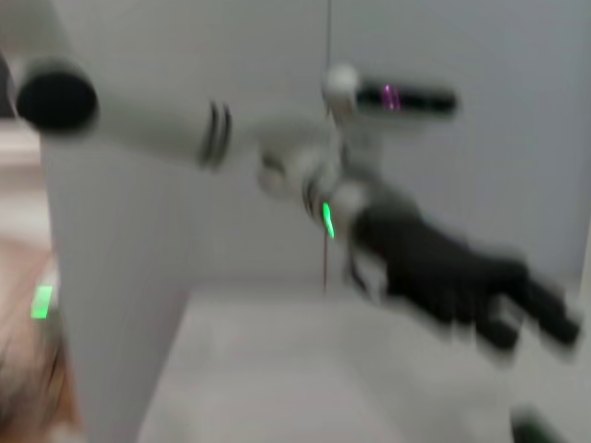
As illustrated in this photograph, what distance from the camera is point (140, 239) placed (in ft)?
2.33

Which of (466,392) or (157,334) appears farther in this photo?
(157,334)

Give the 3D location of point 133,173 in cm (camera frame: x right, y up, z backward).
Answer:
(-19.0, 5.7, -68.8)

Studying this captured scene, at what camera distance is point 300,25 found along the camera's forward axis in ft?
2.20

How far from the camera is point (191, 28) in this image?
65.8cm

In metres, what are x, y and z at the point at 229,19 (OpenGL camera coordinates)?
(-0.074, 0.228, -0.661)

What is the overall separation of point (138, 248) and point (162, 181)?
8.9 cm

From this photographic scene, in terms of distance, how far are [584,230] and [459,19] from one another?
0.33 meters

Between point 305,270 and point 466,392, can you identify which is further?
point 305,270

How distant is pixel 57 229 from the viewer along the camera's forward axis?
696 millimetres

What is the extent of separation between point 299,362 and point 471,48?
426 mm

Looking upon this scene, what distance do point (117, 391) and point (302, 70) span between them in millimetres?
465

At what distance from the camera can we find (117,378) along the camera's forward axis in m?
0.74

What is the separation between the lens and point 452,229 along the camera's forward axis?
2.476ft

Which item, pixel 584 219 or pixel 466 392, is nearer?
pixel 466 392

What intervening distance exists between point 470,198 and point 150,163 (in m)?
0.40

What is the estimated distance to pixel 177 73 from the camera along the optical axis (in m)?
0.67

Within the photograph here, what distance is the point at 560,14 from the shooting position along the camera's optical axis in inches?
28.10

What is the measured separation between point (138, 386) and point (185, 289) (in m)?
0.14

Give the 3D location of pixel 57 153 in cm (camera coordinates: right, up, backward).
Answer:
(-27.3, 7.8, -67.4)

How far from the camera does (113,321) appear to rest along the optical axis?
2.389ft
